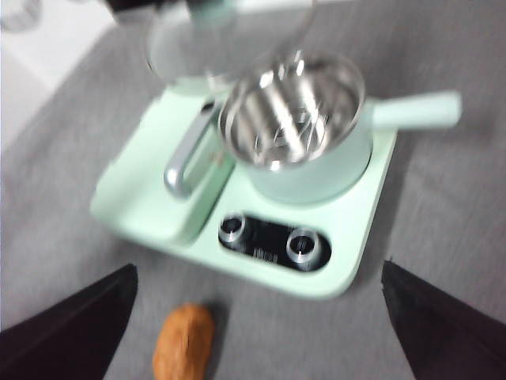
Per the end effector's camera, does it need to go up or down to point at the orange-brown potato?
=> down
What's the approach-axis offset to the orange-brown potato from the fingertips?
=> 174mm
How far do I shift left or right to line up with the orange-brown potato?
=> 79mm left
